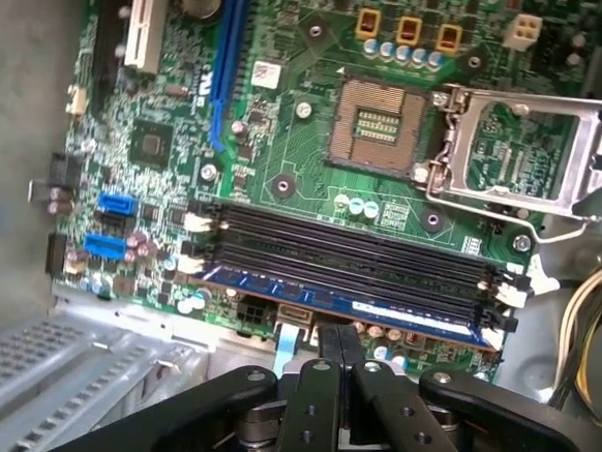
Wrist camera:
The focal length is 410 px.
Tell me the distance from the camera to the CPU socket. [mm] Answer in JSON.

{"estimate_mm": 195}

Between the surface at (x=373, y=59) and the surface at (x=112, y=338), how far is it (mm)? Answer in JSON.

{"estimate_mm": 198}

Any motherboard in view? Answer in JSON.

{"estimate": true}

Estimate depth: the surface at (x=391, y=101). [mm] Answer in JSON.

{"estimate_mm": 192}

